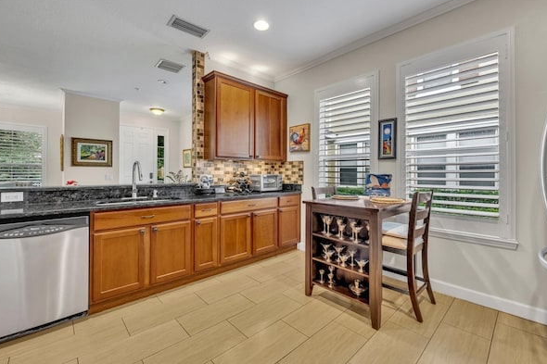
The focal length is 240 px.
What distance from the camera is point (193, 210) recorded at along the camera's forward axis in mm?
2603

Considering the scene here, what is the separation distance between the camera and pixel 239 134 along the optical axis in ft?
11.1

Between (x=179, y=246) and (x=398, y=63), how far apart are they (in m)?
3.10

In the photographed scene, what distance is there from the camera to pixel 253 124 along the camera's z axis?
11.7ft

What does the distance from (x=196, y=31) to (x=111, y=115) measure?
1677 mm

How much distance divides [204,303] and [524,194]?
2898 millimetres

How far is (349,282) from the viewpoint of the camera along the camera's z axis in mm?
2195

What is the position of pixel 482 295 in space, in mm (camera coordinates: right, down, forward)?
(1872, 1016, 2077)

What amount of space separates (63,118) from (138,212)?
2.53 metres

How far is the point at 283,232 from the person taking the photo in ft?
11.4

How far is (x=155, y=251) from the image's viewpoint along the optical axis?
2.35 metres

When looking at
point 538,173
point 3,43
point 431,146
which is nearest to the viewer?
point 538,173

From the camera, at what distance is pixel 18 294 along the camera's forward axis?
1747mm

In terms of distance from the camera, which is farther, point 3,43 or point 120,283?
point 3,43

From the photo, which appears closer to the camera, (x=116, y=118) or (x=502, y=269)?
(x=502, y=269)

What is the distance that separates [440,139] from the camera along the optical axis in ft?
7.52

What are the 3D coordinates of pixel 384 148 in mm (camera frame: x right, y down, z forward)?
(1289, -390, 2695)

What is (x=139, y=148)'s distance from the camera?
133 inches

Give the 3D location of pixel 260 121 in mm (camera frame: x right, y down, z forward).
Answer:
(-184, -933, 3647)

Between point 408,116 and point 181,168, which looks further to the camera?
point 181,168

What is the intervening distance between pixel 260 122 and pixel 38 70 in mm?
3111

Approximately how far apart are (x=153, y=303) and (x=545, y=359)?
292 cm

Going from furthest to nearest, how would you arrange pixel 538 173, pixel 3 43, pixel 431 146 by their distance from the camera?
pixel 3 43, pixel 431 146, pixel 538 173
